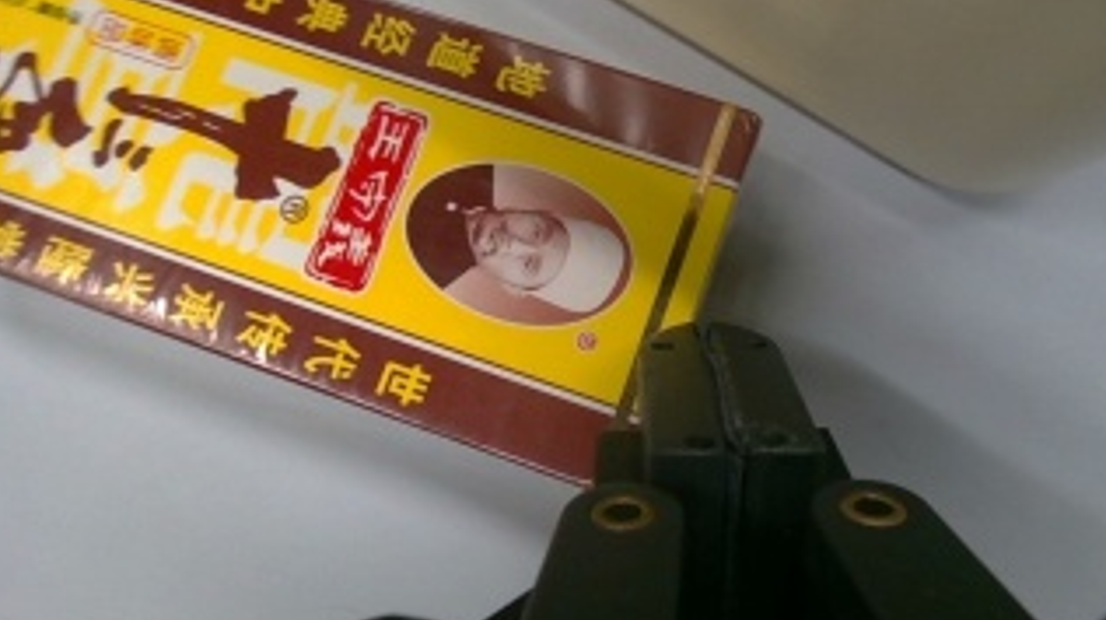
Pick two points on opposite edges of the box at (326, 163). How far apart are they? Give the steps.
Actual size ≈ 5.7 cm
Edges: (255, 364), (385, 1)
Apparent size = √((385 − 255)² + (364 − 1)²) = 386 px
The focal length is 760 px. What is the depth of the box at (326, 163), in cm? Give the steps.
Distance = focal length × actual size ÷ apparent size = 760 × 5.7 ÷ 386 = 11.2 cm
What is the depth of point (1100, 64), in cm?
7.6
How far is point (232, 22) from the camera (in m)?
0.11
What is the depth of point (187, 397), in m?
0.13
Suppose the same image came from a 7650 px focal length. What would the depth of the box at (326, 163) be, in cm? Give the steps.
Distance = focal length × actual size ÷ apparent size = 7650 × 5.7 ÷ 386 = 113.0 cm
